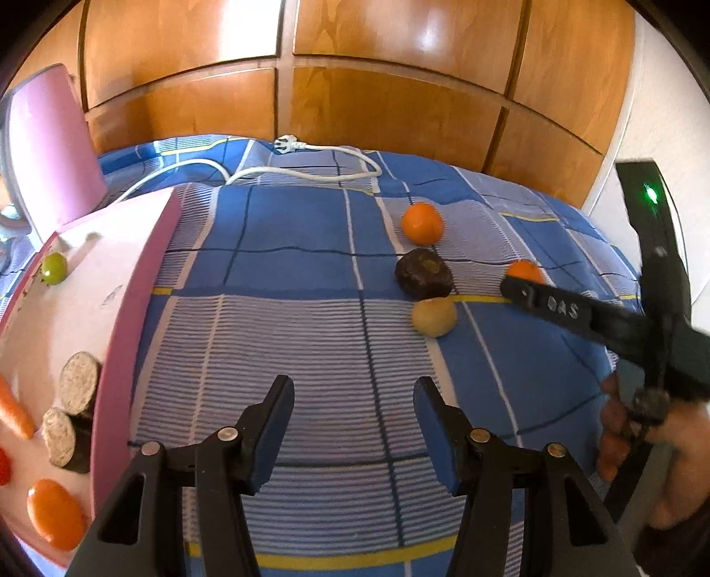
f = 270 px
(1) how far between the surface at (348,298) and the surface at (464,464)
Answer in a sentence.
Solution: The direct distance between the surface at (348,298) and the surface at (464,464) works out to 12.9 cm.
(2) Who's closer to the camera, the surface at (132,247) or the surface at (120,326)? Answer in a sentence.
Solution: In the comparison between the surface at (132,247) and the surface at (120,326), the closer to the camera is the surface at (120,326).
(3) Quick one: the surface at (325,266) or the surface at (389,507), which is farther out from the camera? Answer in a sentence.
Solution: When the surface at (389,507) and the surface at (325,266) are compared by camera distance, the farther is the surface at (325,266).
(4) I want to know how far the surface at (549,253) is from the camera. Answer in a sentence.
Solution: Relative to the camera, the surface at (549,253) sits at a depth of 26.4 cm.
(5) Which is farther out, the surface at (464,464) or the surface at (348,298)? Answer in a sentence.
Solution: Checking the surface at (464,464) against the surface at (348,298), the farther from the camera turns out to be the surface at (348,298).
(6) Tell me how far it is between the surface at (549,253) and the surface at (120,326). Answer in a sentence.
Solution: The 3D distance between the surface at (549,253) and the surface at (120,326) comes to 40.1 cm.
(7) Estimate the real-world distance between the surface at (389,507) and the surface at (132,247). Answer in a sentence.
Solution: A string stretched from the surface at (389,507) to the surface at (132,247) would measure 26.6 cm.
